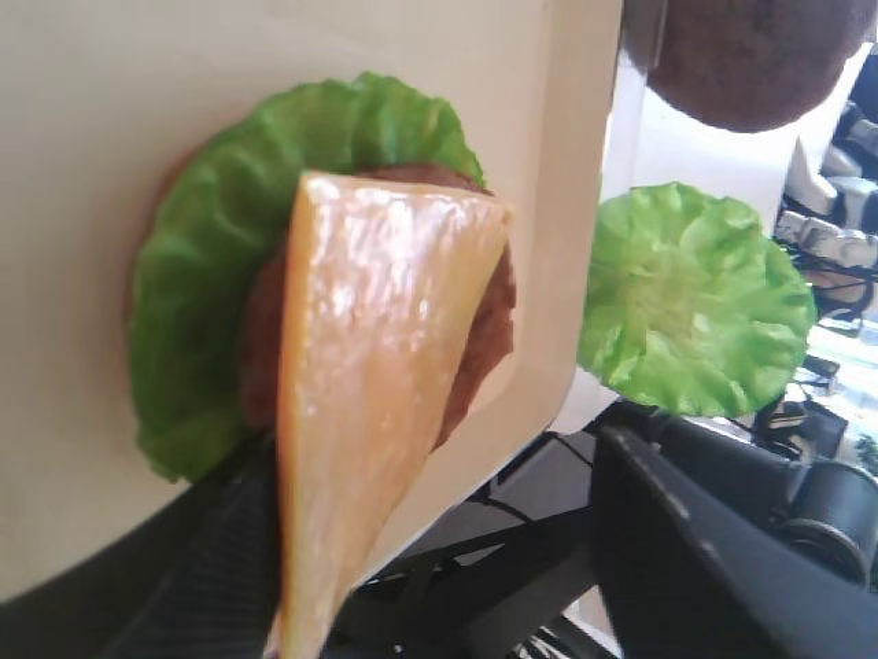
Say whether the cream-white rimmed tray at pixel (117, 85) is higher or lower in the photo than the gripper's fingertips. Higher
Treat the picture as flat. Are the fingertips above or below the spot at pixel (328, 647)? Above
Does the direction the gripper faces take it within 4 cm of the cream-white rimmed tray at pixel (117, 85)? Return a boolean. False
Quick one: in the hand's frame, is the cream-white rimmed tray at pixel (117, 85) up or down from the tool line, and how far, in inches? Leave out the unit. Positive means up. 2.4
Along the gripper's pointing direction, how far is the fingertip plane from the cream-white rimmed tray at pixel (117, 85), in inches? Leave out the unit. 1.7
